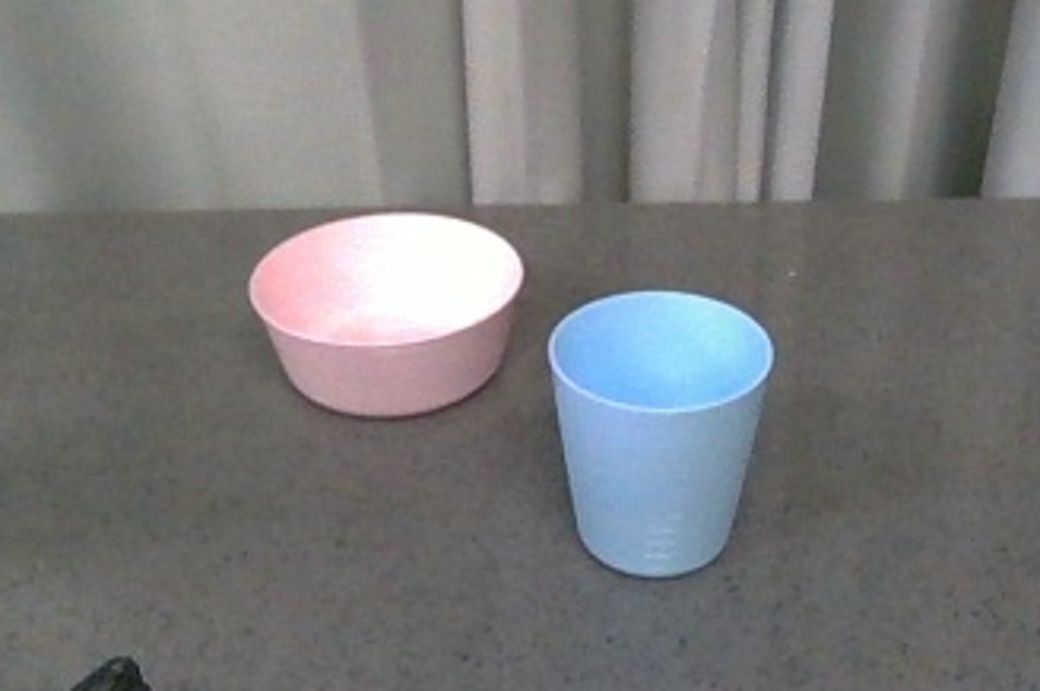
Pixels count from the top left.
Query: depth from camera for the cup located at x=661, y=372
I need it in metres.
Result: The camera is 0.473 m from the cup located at x=661, y=372.
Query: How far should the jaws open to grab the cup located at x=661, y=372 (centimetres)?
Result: About 6.4 cm across.
